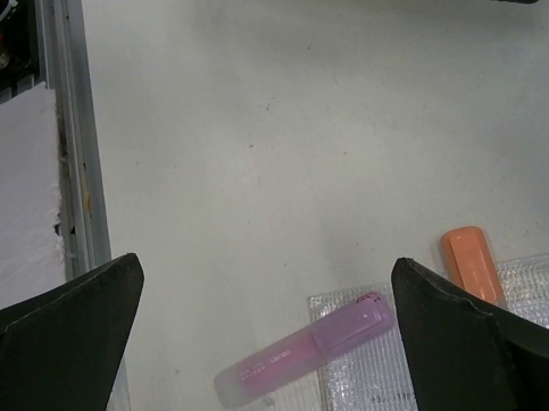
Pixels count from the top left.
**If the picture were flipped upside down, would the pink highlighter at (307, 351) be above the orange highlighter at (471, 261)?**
yes

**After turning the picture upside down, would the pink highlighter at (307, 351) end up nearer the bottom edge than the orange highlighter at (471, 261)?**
no

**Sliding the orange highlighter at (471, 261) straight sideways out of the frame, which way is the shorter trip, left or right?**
right

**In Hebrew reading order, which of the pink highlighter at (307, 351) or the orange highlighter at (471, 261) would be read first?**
the orange highlighter

